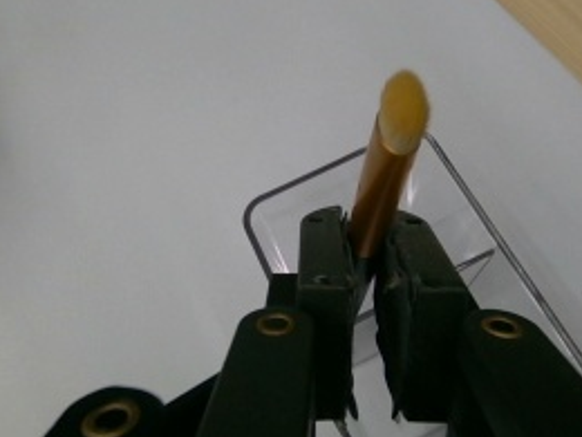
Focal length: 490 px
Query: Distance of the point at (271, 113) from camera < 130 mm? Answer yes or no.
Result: no
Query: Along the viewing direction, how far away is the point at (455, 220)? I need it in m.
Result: 0.140 m
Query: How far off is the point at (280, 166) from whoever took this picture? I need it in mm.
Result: 262 mm
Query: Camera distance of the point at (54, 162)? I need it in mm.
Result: 283 mm
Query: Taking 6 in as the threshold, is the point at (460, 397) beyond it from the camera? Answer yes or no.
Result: no
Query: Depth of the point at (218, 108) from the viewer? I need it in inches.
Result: 11.1 in
